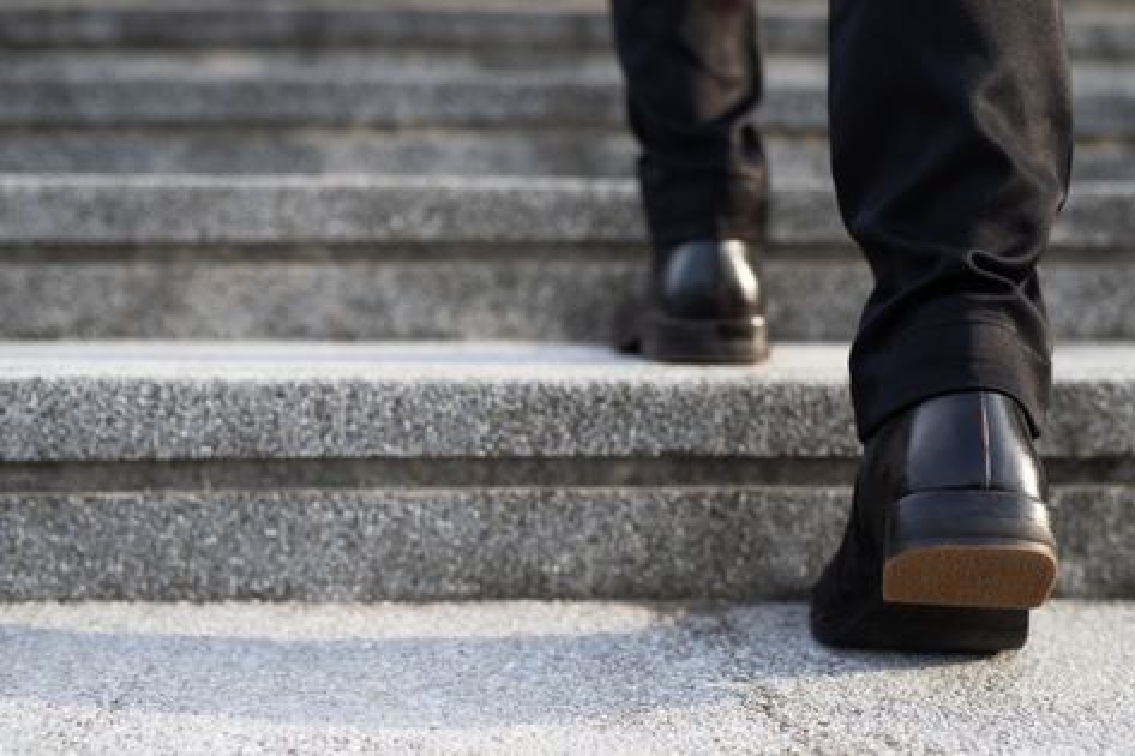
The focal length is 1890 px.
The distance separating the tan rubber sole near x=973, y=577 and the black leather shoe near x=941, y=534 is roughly 2.6 cm.
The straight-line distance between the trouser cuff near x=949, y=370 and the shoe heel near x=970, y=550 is 8.7 cm.
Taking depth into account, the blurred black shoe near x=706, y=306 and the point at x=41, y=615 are 42.6 cm apart.
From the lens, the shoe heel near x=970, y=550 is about 85.9 cm away.
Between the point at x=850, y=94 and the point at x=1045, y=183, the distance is 10.3 cm.
